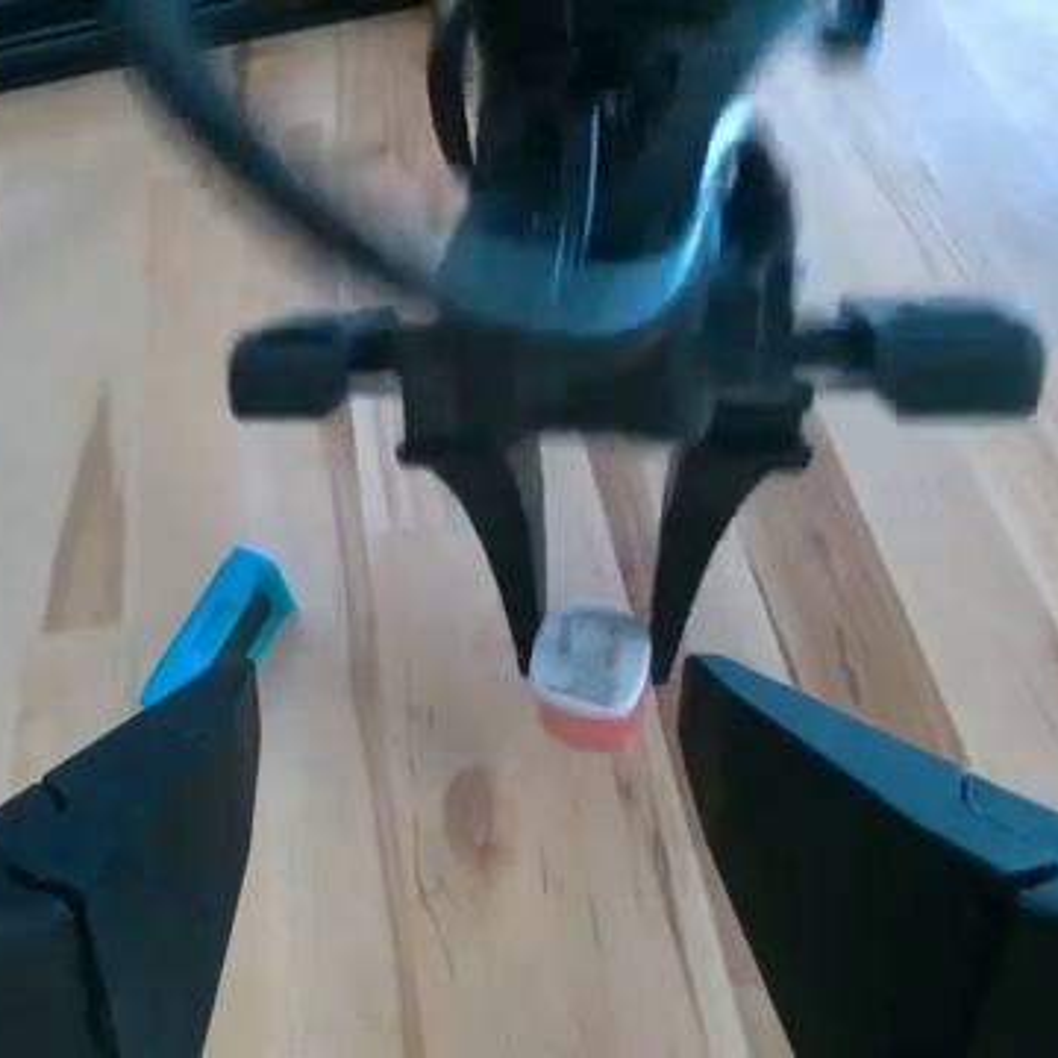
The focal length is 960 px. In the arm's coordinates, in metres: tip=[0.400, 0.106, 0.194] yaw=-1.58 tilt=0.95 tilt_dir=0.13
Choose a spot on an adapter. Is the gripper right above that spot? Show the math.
Adapter: at (586, 674)
Where the gripper would land: (572, 969)
Gap right in the picture: about 0.012 m
Gap up in the picture: about 0.060 m
Picture right, in the arm's axes = (cos(yaw), sin(yaw)) = (cos(-1.58), sin(-1.58)) = (-0.009, -1.000)
Picture up, in the arm's axes = (-sin(yaw), cos(yaw)) = (1.000, -0.009)
Move = gap right * picture right + gap up * picture up = 0.012 * (-0.009, -1.000) + 0.060 * (1.000, -0.009) = (0.060, -0.013) m
Goal = tip + move = (0.400, 0.106) + (0.060, -0.013) = (0.460, 0.093) m
Distance to move = sqrt(0.060^2 + (-0.013)^2) = 0.061 m
Lined up (within 0.02 m)? 0.061 >= 0.02, so no
